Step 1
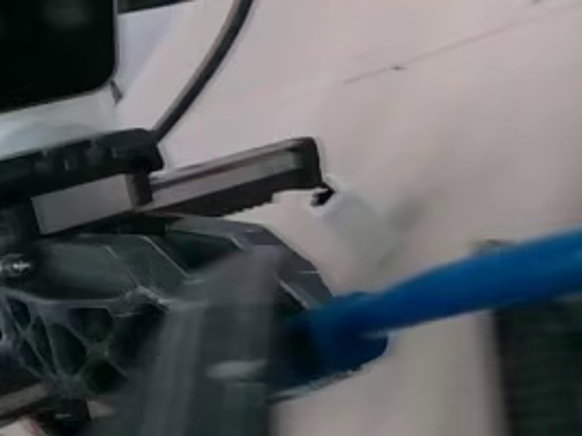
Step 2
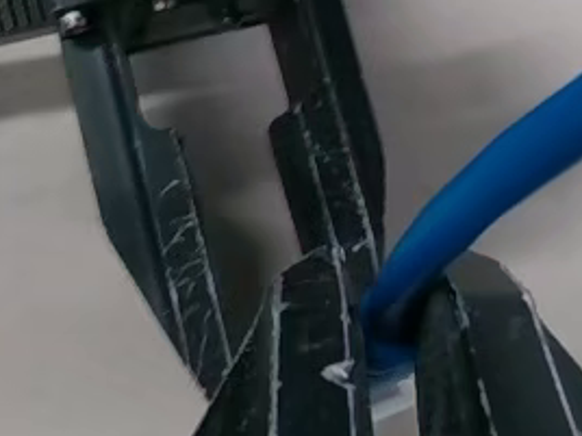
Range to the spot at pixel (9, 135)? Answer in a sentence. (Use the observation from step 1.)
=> The spot at pixel (9, 135) is at a depth of 18.8 cm.
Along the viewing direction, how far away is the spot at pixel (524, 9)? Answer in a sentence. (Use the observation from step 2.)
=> The range from the camera to the spot at pixel (524, 9) is 18.2 cm.
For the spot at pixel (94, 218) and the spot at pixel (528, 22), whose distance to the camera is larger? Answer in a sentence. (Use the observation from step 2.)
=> Between the spot at pixel (94, 218) and the spot at pixel (528, 22), the object deeper in the scene is the spot at pixel (528, 22).
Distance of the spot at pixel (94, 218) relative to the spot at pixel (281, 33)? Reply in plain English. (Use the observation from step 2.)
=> Straight-line distance, the spot at pixel (281, 33) to the spot at pixel (94, 218): 4.6 cm.
